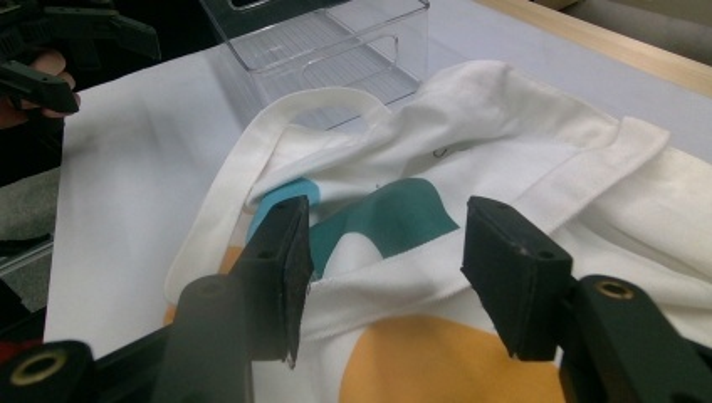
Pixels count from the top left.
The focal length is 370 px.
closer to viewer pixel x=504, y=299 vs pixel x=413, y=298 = pixel x=504, y=299
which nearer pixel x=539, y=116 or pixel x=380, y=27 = pixel x=539, y=116
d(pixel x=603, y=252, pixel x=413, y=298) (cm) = 10.4
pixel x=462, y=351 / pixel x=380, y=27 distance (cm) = 23.0
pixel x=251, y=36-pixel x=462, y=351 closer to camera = pixel x=462, y=351
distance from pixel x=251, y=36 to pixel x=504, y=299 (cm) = 47.8
